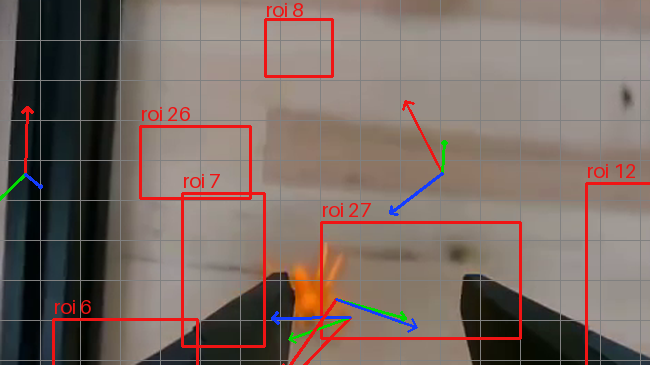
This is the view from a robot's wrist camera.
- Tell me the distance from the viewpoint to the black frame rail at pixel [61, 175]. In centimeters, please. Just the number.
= 12.6
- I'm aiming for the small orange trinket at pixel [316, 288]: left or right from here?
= left
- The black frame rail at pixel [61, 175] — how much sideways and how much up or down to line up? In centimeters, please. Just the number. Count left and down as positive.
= (9.0, -2.4)
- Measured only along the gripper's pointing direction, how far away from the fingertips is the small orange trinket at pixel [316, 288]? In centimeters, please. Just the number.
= 2.9
